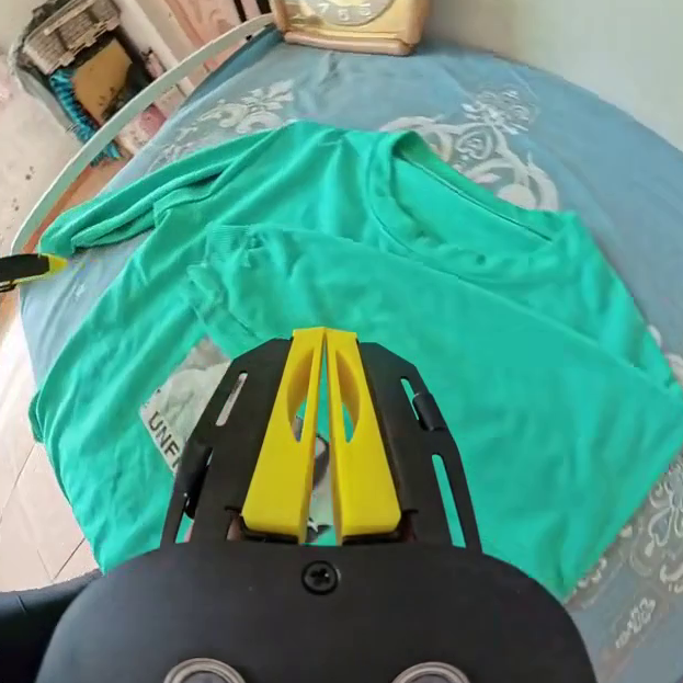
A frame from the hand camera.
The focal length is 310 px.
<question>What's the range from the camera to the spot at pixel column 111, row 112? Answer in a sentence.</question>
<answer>From the viewpoint of this photo, the spot at pixel column 111, row 112 is 129.9 centimeters away.</answer>
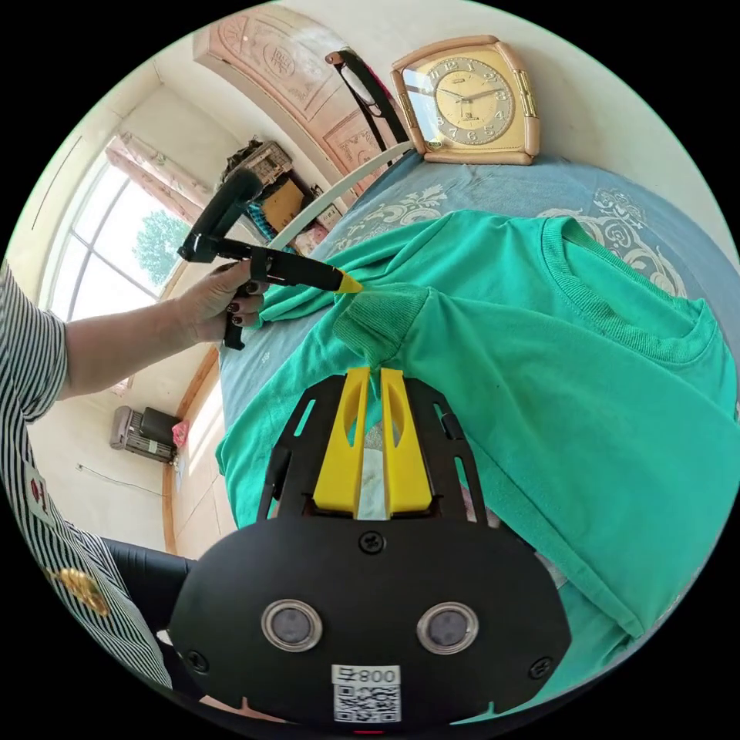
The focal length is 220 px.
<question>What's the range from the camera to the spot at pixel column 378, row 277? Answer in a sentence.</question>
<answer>From the viewpoint of this photo, the spot at pixel column 378, row 277 is 30.7 centimeters away.</answer>
